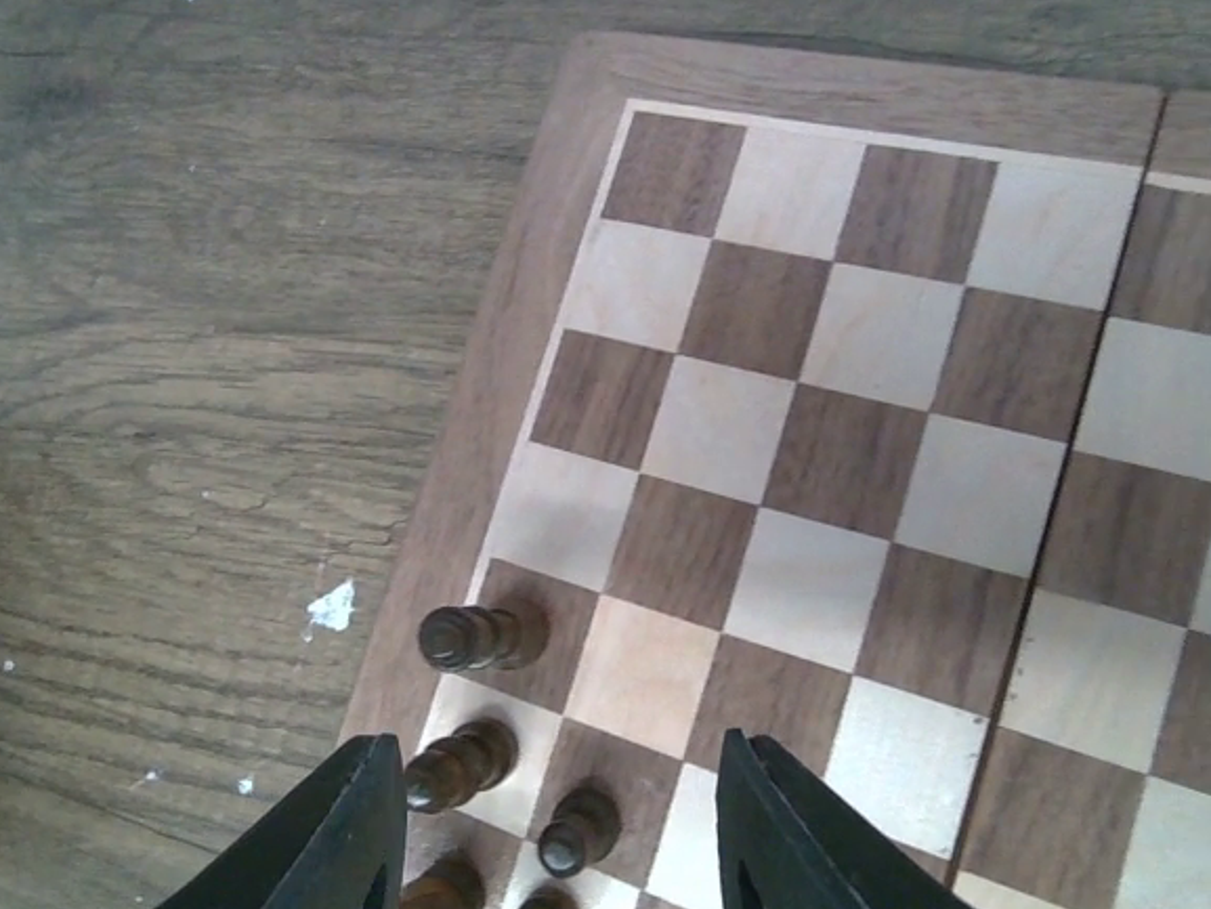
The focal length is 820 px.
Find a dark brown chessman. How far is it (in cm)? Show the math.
Position in the image: (469, 763)
Endpoints: (444, 738), (474, 794)
Apparent size = sqrt((474 - 444)^2 + (794 - 738)^2) = 64 px
Physical size: about 1.3 cm
Depth = focal length * physical size / apparent size = 820 * 1.3 / 64 = 16.7 cm
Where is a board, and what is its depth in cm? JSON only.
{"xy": [762, 429], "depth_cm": 19.4}
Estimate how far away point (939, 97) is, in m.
0.194
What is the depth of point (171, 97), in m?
0.292
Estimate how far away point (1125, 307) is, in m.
0.177
